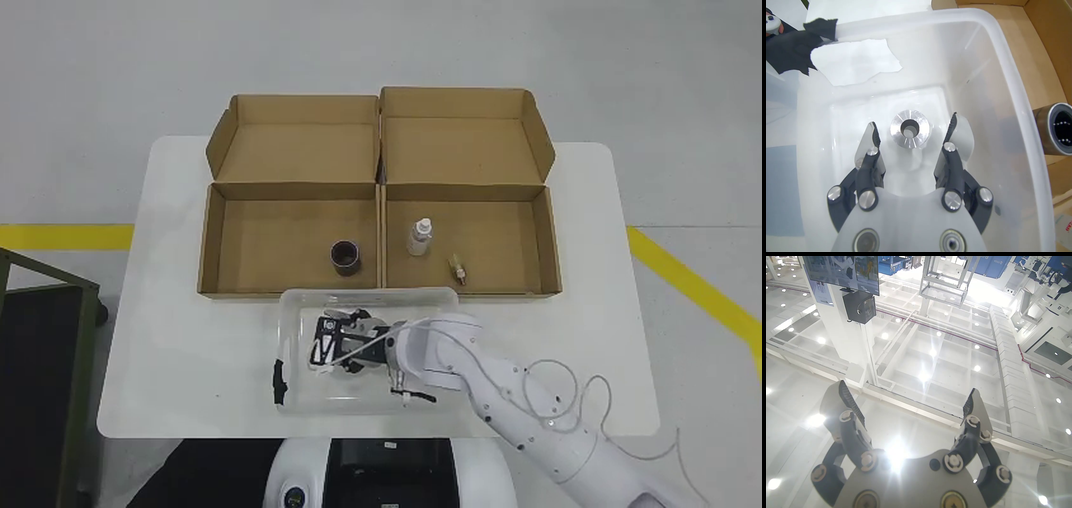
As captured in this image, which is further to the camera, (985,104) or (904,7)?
(904,7)

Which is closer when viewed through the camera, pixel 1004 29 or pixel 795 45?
pixel 795 45

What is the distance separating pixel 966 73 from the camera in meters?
0.11

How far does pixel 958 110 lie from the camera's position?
147 millimetres

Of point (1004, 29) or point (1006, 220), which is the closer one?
point (1006, 220)

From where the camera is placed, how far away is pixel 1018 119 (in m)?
0.07

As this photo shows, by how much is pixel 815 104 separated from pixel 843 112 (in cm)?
4.1

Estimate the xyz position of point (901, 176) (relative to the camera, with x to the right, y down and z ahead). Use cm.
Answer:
(-1.8, 7.3, 15.0)

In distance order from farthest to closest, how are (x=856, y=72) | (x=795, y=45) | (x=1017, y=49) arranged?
1. (x=1017, y=49)
2. (x=856, y=72)
3. (x=795, y=45)

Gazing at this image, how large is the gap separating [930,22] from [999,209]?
162 mm

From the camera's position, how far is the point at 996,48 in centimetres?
7.6

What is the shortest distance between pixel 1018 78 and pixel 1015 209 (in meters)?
0.09

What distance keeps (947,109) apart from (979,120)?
0.206 ft

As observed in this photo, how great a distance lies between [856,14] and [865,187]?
10.95 inches

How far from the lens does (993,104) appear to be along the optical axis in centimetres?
8.6

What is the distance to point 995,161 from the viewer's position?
0.302 feet

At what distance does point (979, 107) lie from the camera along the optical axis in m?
0.10

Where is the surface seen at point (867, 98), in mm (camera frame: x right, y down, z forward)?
(-69, -33, 167)

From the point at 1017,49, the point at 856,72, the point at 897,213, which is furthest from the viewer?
the point at 1017,49

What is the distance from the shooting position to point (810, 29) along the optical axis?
0.07 m

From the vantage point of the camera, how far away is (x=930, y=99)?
167mm

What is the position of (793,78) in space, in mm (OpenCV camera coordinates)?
(-186, -66, 163)
